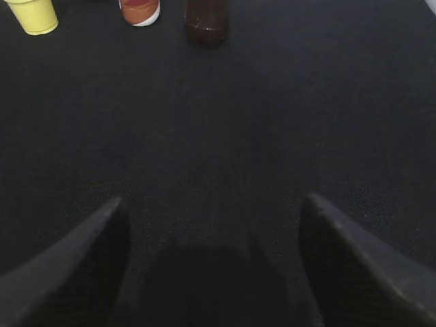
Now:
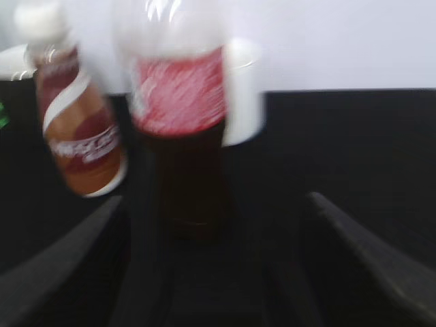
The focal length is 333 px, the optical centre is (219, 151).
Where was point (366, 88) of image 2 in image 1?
out of view
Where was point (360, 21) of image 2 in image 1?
out of view
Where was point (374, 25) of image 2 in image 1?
out of view
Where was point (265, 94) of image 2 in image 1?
out of view
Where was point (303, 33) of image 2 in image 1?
out of view
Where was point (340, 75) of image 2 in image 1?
out of view
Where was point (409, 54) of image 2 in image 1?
out of view
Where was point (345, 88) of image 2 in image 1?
out of view
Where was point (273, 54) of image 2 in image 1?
out of view
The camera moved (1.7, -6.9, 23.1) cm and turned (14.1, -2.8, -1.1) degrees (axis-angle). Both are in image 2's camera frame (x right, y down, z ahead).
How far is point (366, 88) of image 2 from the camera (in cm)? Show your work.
Match in image 1: out of view, so can't triangulate
Estimated depth ≈ 53.5 cm
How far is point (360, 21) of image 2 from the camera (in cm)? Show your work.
Match in image 1: out of view, so can't triangulate
Estimated depth ≈ 47.9 cm
